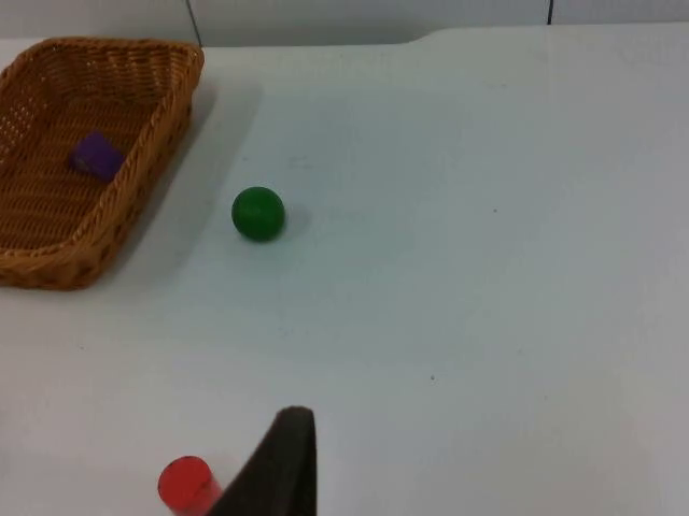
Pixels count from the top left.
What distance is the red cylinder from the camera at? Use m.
I'd estimate 0.357 metres.
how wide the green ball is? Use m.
It measures about 0.043 metres.
